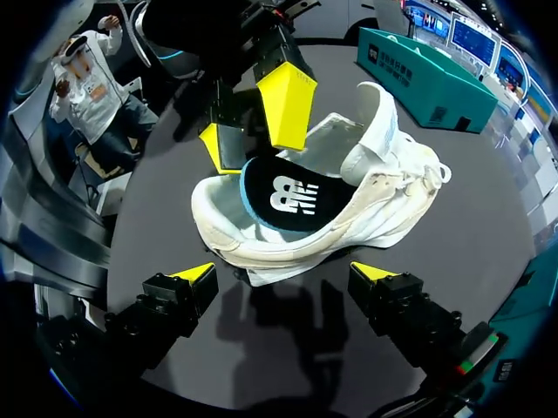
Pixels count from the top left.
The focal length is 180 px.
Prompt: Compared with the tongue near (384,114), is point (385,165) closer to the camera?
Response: no

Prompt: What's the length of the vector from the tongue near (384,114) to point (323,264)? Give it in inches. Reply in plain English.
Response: The tongue near (384,114) and point (323,264) are 6.2 in apart.

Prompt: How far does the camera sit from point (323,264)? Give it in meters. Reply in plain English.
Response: From the viewpoint of this photo, point (323,264) is 0.187 m away.

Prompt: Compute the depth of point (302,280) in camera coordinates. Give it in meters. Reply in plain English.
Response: Point (302,280) is at a depth of 0.181 m.

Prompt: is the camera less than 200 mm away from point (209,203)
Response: yes

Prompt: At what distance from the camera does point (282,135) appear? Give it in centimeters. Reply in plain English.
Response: The distance between the lens and point (282,135) is 8.3 cm.

